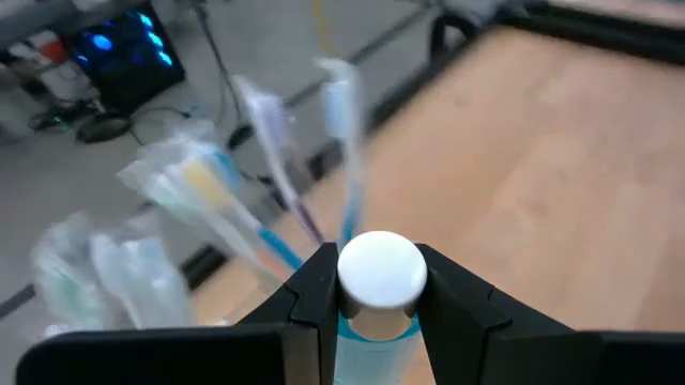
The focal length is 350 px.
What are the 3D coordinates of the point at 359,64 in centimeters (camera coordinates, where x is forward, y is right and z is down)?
(202.4, 8.1, -76.7)

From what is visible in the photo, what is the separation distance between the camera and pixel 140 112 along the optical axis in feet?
6.501

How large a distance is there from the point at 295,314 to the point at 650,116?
0.498 m

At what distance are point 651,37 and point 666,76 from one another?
73mm

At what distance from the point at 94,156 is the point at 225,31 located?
1.285 meters

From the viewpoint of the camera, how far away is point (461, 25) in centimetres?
51.6

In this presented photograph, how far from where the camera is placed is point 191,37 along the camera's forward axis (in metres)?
2.486

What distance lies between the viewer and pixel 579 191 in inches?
13.35

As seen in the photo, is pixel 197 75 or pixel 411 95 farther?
pixel 197 75

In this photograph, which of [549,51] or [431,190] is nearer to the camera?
[431,190]

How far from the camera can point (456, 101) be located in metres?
0.446

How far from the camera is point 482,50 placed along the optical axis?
51.2 centimetres

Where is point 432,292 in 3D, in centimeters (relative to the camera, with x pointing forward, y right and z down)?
(8.3, 2.1, 2.3)

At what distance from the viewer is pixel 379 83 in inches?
74.22

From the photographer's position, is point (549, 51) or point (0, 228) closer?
point (549, 51)

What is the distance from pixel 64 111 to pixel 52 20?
0.502 m

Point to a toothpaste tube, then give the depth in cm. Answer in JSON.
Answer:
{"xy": [377, 289], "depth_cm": 8.1}

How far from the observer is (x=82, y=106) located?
2002 millimetres
